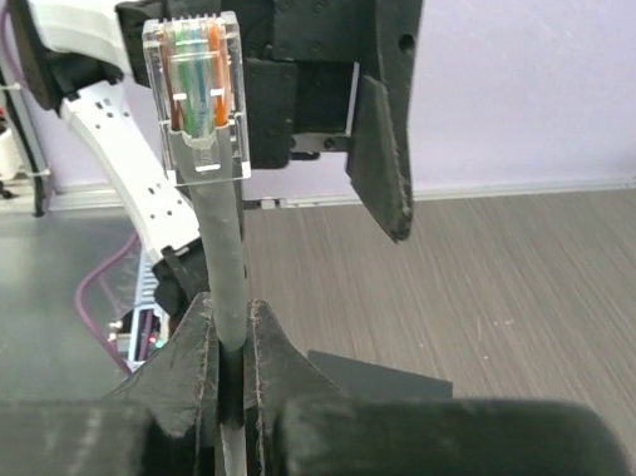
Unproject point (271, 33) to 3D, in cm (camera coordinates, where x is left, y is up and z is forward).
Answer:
(2.1, 8.9, 23.7)

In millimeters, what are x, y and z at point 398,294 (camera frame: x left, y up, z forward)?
(-102, -74, 724)

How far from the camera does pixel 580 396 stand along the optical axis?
0.628 metres

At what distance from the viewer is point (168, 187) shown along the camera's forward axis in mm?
550

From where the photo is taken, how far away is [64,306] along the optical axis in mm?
671

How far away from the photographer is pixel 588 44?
2.684 feet

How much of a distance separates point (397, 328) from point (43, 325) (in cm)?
44.3

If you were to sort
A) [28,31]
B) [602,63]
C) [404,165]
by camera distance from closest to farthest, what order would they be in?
[404,165] < [28,31] < [602,63]

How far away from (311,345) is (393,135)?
0.477 metres

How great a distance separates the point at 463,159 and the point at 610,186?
8.96 inches

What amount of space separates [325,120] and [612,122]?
0.808 meters

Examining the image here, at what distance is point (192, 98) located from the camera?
7.6 cm

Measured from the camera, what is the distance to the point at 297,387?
0.270 feet

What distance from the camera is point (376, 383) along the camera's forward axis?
59.6cm

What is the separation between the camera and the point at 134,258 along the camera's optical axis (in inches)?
29.10

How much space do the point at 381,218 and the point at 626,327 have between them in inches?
24.06

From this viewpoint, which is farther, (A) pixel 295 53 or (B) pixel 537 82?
(B) pixel 537 82

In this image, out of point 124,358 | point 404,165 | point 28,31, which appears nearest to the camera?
point 404,165

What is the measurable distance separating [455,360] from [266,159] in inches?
18.64

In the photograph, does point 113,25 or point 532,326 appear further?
point 532,326

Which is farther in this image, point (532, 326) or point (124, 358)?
point (532, 326)

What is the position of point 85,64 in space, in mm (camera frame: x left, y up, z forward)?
(233, 176, 522)

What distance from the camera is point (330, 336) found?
0.667 metres
